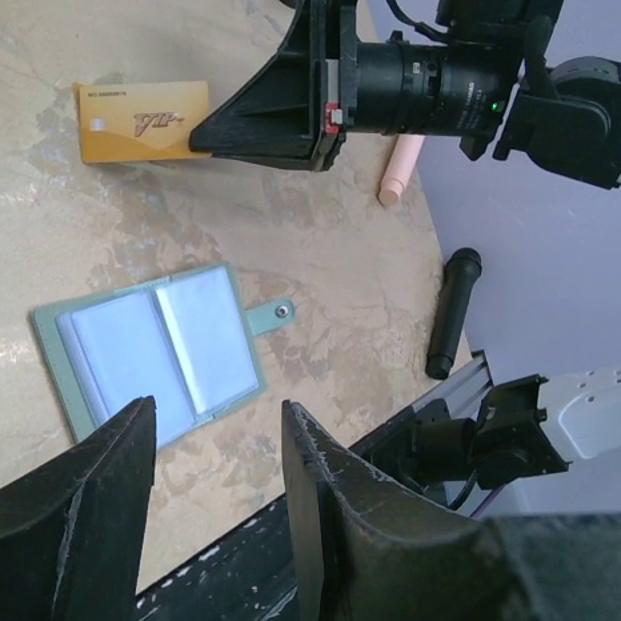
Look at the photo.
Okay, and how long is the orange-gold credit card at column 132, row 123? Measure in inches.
3.1 inches.
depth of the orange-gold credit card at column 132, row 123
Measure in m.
0.338 metres.
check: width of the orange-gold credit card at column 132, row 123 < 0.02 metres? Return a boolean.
False
